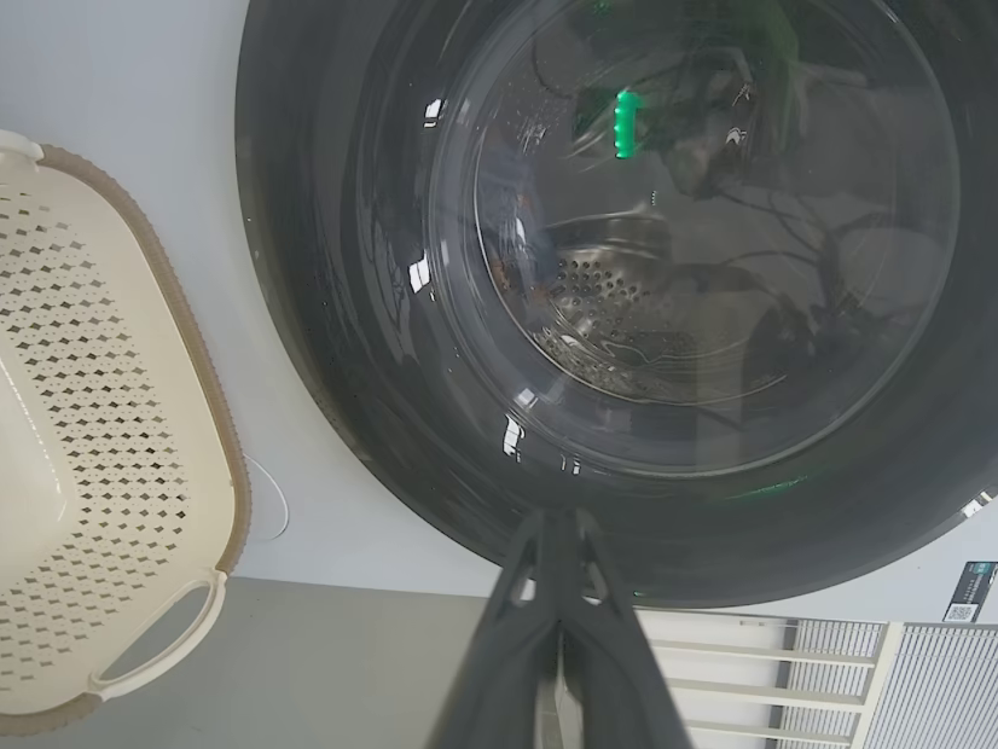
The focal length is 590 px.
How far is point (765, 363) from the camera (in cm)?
37.1
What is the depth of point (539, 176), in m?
0.348
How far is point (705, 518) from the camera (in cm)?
39.2
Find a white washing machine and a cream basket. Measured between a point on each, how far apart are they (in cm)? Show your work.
White washing machine: pixel (734, 273), depth ≈ 35.7 cm
Cream basket: pixel (24, 478), depth ≈ 41.9 cm
Offset across the image ≈ 51.4 cm
Depth offset = 41.9 − 35.7 = 6.2 cm
Distance = √(offset across the image² + depth offset²) = √(51.4² + 6.2²) = 51.8 cm
